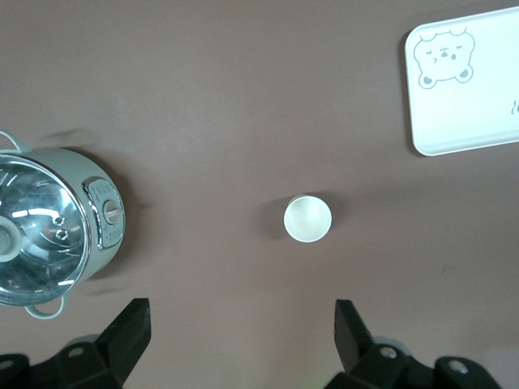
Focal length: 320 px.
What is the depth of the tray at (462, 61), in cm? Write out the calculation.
Actual span ≈ 22.0 cm
Opposite edges: (460, 18), (472, 148)
Span in the image = √((472 − 460)² + (148 − 18)²) = 131 px
Depth = focal length × actual span ÷ span in the image = 320 × 22.0 ÷ 131 = 53.7 cm
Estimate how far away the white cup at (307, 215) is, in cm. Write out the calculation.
Actual span ≈ 8.0 cm
Opposite edges: (307, 194), (307, 241)
Span in the image = 241 − 194 = 47 px
Depth = focal length × actual span ÷ span in the image = 320 × 8.0 ÷ 47 = 54.5 cm
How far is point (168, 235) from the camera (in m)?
0.610
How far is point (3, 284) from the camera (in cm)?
48.5
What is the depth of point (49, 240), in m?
0.501
